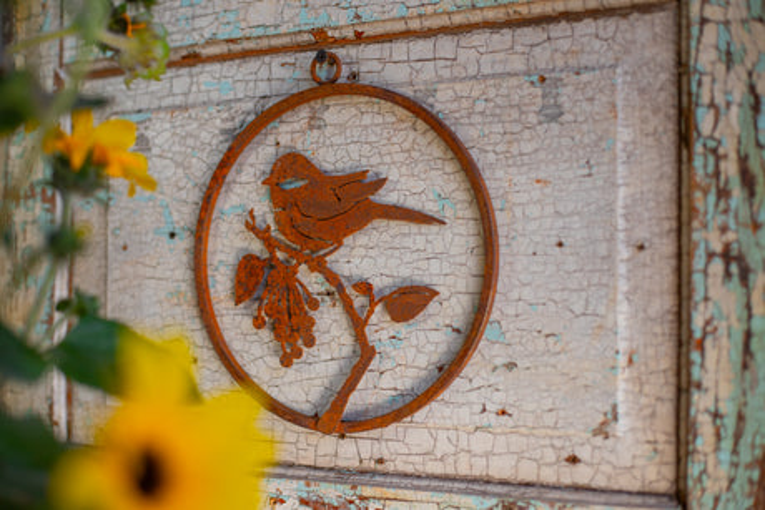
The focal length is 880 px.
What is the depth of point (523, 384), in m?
0.663
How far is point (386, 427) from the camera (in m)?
0.695
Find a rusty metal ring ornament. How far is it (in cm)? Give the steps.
Location: (488, 259)
Opposite edges: (335, 57), (355, 429)
Apparent size = sqrt((355 - 335)**2 + (429 - 57)**2) = 373 px
True size ~ 28.4 cm
Depth = focal length * true size / apparent size = 880 * 28.4 / 373 = 67.0 cm
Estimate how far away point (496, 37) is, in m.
0.676
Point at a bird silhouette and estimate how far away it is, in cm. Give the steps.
Location: (328, 203)
Opposite edges: (263, 183), (443, 223)
Apparent size = sqrt((443 - 263)**2 + (223 - 183)**2) = 184 px
True size ~ 14.7 cm
Depth = focal length * true size / apparent size = 880 * 14.7 / 184 = 70.3 cm
